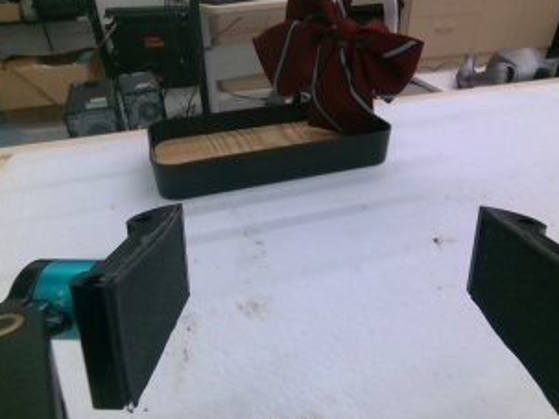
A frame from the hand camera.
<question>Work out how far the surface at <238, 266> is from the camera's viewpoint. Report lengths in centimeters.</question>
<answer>~24.5 cm</answer>
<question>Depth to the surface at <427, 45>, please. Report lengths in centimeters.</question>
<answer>~279.4 cm</answer>
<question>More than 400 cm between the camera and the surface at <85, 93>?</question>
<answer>no</answer>
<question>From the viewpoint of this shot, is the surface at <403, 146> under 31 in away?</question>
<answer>yes</answer>
